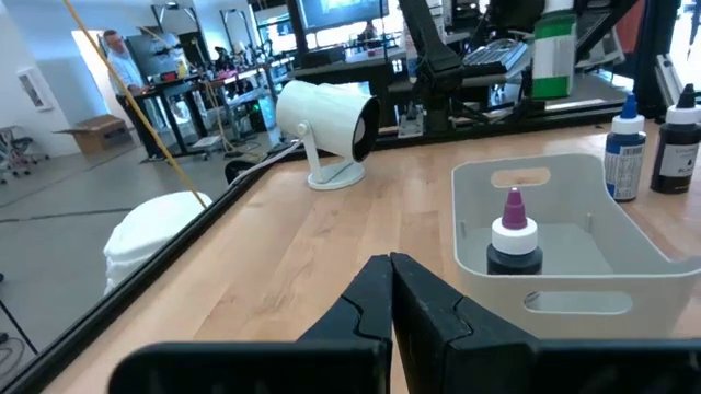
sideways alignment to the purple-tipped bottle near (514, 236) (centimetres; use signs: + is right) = 9.4
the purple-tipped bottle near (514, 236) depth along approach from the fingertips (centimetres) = 11.3
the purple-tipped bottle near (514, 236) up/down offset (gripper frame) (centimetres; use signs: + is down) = 4.5
